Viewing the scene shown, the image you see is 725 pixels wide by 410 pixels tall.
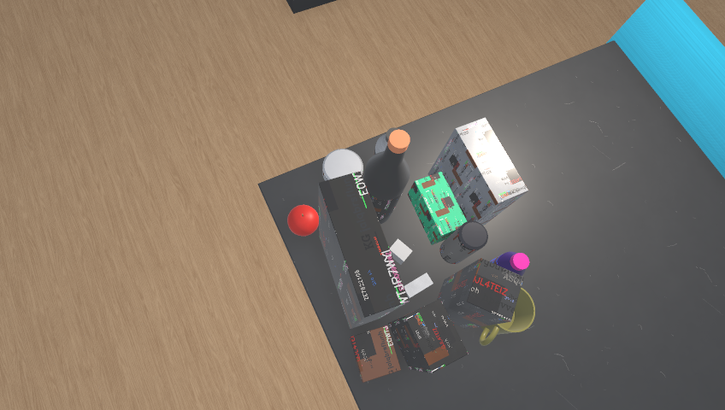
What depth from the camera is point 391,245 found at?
819mm

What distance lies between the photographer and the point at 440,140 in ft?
3.103

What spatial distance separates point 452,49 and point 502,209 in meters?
1.552

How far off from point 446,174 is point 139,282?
1.323 meters

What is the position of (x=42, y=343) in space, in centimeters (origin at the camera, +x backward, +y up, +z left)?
(-149.3, -49.7, 114.6)

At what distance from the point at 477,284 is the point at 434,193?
0.239 metres

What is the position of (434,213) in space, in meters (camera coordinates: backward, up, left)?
(-0.805, -0.017, -0.139)

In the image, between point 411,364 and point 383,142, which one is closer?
point 411,364

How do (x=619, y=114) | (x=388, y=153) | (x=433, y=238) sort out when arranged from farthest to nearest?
1. (x=619, y=114)
2. (x=433, y=238)
3. (x=388, y=153)

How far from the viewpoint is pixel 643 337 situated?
0.838 meters

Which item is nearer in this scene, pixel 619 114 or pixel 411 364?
pixel 411 364

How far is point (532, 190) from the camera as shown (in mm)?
925

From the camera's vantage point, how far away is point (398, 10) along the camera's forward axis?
215.5cm

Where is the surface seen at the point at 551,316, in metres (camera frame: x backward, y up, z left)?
(-0.835, -0.223, -0.379)

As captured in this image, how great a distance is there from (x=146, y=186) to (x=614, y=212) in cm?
165.5

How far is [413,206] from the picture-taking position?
2.900ft

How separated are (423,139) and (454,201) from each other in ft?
0.630

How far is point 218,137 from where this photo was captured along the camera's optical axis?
182.3cm

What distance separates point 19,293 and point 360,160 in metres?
1.490

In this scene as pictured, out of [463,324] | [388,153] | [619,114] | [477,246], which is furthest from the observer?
[619,114]

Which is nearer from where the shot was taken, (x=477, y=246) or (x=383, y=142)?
(x=477, y=246)

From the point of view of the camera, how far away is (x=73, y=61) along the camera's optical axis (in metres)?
1.883

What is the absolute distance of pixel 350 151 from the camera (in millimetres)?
876
